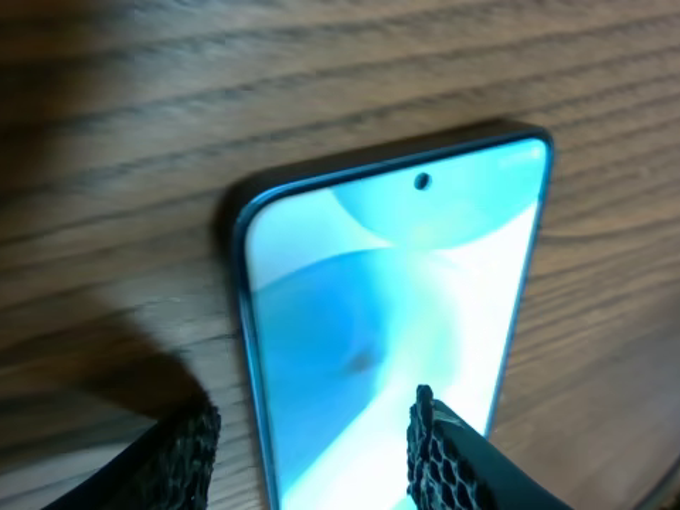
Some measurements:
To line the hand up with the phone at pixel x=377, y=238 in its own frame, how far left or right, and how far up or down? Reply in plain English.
You'd move 0.5 inches right and 1.4 inches up.

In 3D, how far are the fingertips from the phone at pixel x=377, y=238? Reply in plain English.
I'd put it at 1.6 inches.

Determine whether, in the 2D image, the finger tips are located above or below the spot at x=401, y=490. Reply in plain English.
In the 2D image, the finger tips are above the spot at x=401, y=490.

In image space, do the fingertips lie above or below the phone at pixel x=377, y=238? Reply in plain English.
The fingertips appear below the phone at pixel x=377, y=238 in the frame.

